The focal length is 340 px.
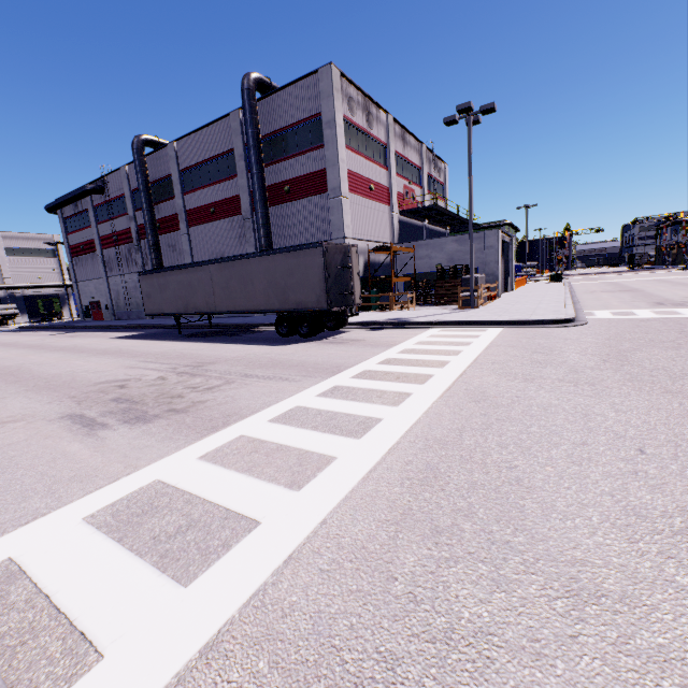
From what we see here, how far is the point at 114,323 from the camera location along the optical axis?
3400 centimetres

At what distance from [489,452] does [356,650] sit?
292 centimetres

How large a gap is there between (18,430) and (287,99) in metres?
24.1

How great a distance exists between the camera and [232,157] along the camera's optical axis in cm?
2627

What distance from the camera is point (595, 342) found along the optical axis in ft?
32.7

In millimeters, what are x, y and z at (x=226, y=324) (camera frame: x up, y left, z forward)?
(1330, 7870, 23000)

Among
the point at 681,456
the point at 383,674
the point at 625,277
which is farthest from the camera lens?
the point at 625,277

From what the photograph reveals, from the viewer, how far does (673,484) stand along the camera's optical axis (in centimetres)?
349

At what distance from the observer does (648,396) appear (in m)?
5.77

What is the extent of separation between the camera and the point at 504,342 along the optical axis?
11.0m

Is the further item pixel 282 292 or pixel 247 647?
pixel 282 292

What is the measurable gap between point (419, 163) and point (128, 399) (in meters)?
34.3

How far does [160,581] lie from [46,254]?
80.3 metres

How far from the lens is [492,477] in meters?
3.85

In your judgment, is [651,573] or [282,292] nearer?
[651,573]

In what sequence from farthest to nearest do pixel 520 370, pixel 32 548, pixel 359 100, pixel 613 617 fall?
1. pixel 359 100
2. pixel 520 370
3. pixel 32 548
4. pixel 613 617

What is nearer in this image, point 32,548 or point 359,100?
point 32,548

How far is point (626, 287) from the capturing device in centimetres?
2900

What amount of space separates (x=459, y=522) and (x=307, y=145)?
24629 millimetres

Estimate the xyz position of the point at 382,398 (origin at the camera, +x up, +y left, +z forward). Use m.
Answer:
(-1.06, -0.75, 6.74)

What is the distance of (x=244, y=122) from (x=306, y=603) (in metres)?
26.7

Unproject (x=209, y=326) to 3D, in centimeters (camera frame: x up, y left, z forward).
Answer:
(124, 941, 2400)

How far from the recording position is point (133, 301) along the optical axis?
37406 mm
